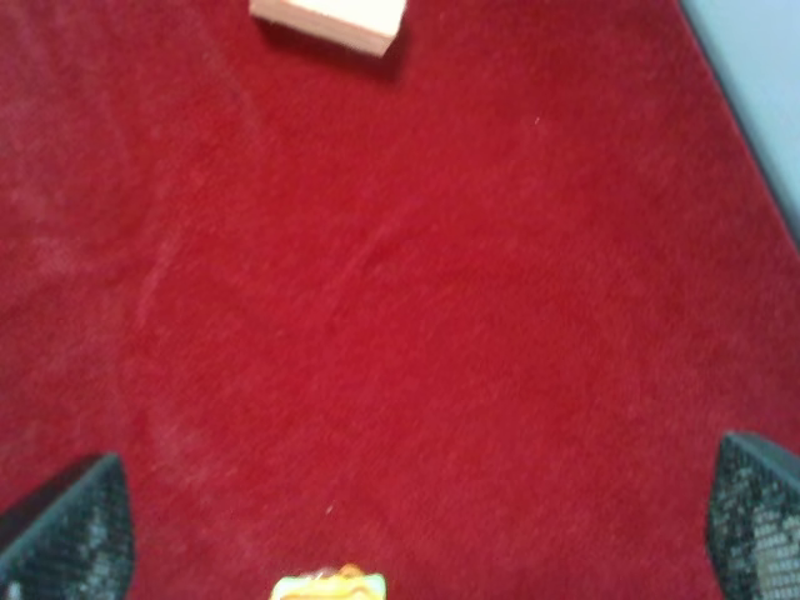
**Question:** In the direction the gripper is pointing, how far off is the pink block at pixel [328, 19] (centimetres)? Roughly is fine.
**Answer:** 27

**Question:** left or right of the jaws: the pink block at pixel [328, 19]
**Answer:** left

